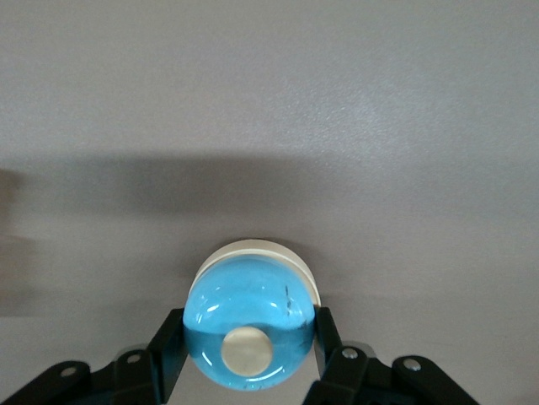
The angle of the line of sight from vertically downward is 9°.
